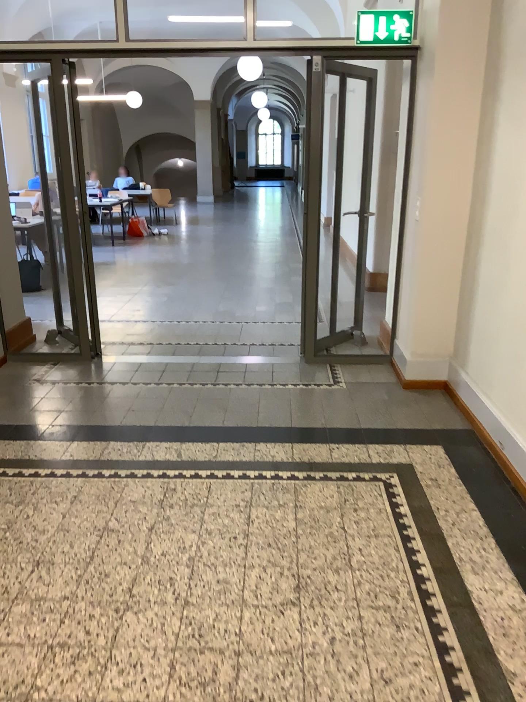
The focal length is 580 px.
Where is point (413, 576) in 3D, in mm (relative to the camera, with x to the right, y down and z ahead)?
(567, 868, 2180)

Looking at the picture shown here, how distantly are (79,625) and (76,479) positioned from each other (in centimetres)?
98

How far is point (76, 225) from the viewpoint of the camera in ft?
14.8

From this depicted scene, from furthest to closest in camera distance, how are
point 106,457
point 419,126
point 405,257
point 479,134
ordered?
point 405,257
point 419,126
point 479,134
point 106,457

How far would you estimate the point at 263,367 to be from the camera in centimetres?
429

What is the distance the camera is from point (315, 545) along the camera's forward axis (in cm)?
236

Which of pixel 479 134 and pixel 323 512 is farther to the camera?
pixel 479 134

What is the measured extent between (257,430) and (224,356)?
127cm

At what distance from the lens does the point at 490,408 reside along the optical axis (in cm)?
315

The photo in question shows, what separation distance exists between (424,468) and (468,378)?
0.86 metres

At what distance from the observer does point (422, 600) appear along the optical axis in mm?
2059

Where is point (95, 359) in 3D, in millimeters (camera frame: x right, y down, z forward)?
(-1261, 121, 4434)

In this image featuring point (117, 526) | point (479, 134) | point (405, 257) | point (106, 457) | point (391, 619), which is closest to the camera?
point (391, 619)

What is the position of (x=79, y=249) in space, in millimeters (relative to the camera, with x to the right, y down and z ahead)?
(-1438, -738, 4602)

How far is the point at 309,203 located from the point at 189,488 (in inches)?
87.6

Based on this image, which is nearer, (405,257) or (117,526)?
(117,526)

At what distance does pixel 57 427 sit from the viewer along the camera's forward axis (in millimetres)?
3365

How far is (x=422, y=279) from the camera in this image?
12.3 ft

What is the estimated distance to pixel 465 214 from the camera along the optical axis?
3.58 meters

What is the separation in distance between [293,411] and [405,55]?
2483 millimetres

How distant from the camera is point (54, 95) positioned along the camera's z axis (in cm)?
398

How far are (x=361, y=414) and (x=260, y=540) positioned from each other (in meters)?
1.34

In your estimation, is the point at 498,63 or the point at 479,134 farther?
the point at 479,134
